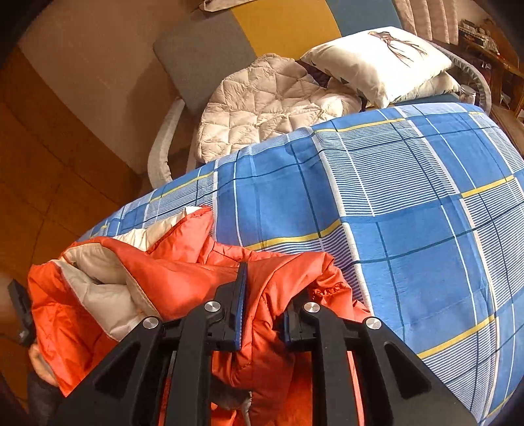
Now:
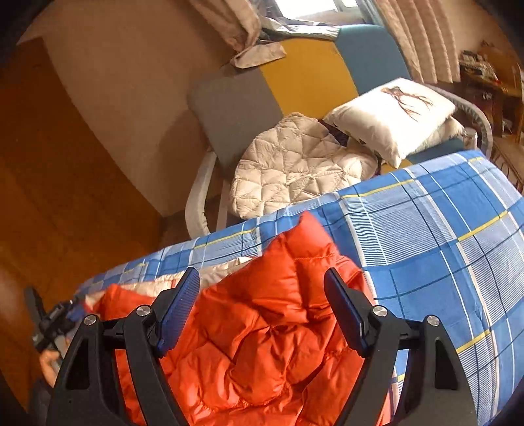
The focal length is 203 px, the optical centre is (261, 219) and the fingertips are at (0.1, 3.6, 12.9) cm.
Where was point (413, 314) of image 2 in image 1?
[407, 285]
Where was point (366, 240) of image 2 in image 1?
[346, 182]
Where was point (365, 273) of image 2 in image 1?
[344, 226]
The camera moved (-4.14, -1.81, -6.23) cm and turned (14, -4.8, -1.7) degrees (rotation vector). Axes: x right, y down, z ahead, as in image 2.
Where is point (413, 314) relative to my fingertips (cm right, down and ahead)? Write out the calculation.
Match in image 1: (407, 285)
Lens distortion: too large to triangulate
Estimated depth: about 18.2 cm
Right of the camera: about 19.3 cm
Down from the camera: about 12.1 cm
From the fingertips = (right, down, depth) - fingertips = (19.3, 12.1, 18.2) - (0.1, 3.6, 12.9) = (19.2, 8.5, 5.3) cm
Between the fingers? no
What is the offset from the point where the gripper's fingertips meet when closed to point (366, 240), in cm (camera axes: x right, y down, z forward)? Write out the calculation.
Match in image 1: (346, 182)
Lens distortion: too large to triangulate
Estimated depth: about 28.0 cm
Right of the camera: about 16.1 cm
Down from the camera: about 3.3 cm
From the fingertips = (right, down, depth) - fingertips = (16.1, 3.3, 28.0) - (0.1, 3.6, 12.9) = (16.0, -0.3, 15.1) cm
Between the fingers? no
